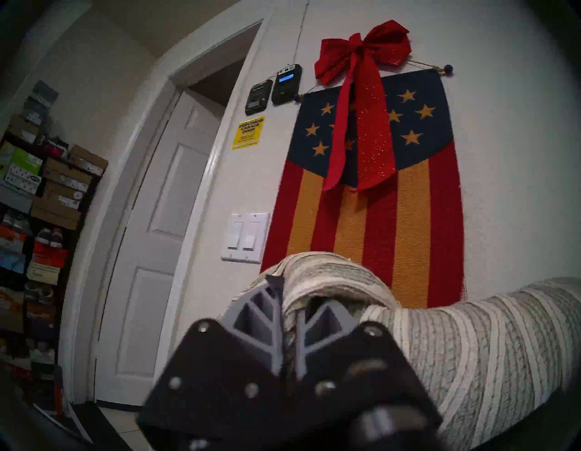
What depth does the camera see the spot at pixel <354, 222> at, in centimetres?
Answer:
roughly 38.6 cm
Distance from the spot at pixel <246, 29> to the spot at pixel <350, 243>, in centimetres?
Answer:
roughly 121.2 cm
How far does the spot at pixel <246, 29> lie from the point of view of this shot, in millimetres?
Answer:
roughly 969 mm
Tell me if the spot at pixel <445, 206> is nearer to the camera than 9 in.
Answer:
no
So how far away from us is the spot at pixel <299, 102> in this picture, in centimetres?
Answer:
roughly 57.3 cm
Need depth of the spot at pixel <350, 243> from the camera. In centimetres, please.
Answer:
roughly 37.8 cm
